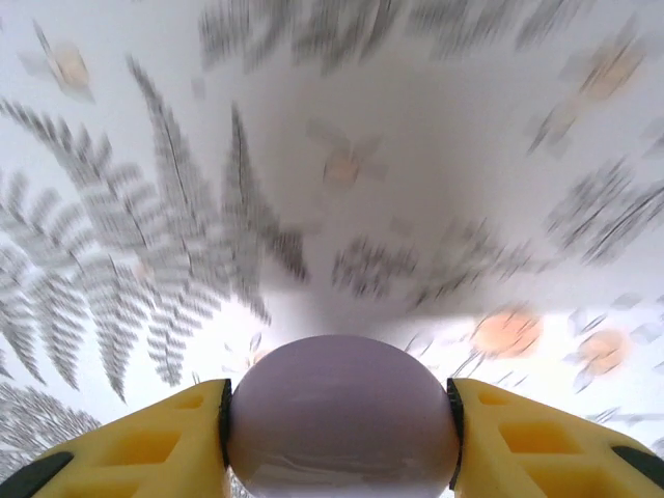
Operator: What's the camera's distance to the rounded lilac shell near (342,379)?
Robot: Around 2.9 inches.
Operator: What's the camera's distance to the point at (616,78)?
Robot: Around 3.5 inches.
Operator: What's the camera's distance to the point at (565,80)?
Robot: Around 3.5 inches.
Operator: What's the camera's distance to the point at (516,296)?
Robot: Around 4.3 inches.
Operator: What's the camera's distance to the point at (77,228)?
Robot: Around 4.7 inches.
